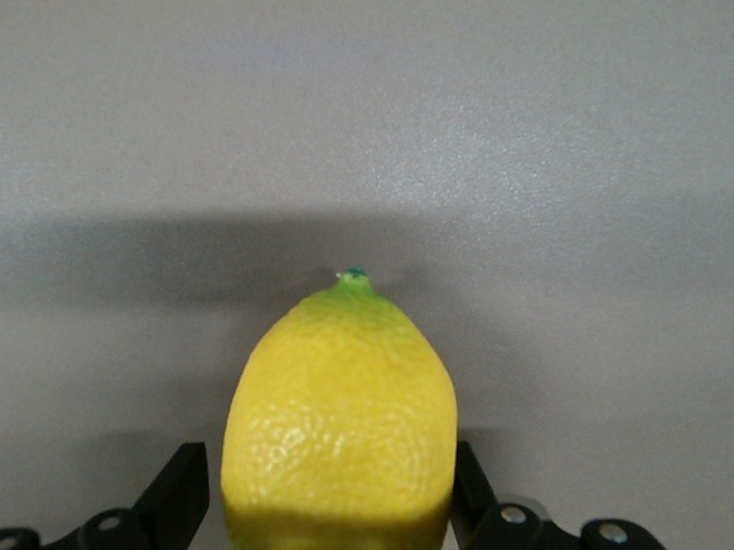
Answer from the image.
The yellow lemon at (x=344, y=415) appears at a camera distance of ten centimetres.
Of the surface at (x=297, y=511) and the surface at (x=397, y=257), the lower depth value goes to the surface at (x=297, y=511).
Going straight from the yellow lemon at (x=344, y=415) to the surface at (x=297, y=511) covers two centimetres.
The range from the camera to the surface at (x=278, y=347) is twelve centimetres.
